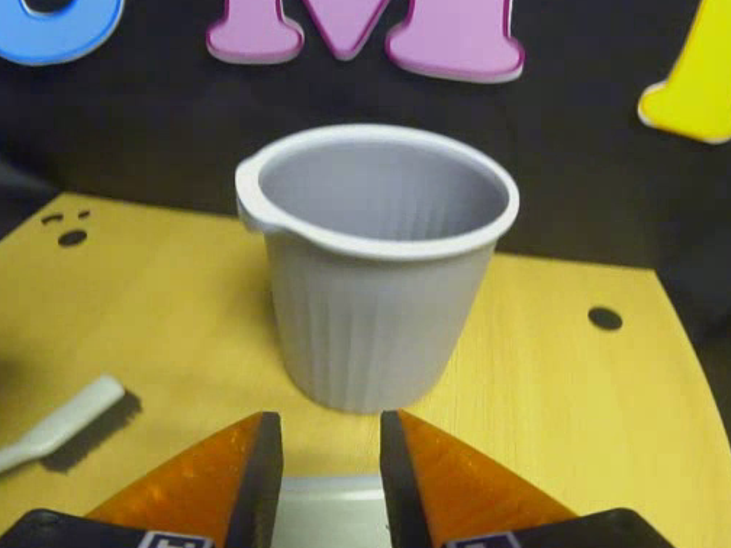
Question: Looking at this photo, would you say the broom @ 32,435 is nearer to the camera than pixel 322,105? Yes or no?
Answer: yes

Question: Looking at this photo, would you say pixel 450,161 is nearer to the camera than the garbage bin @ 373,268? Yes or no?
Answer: no

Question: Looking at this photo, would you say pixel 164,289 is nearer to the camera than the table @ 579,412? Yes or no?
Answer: no

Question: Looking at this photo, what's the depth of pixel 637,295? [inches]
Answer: Approximately 23 in.

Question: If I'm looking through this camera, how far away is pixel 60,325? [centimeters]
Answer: 48 cm from the camera.

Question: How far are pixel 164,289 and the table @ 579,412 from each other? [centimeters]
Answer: Best guess: 52 cm.

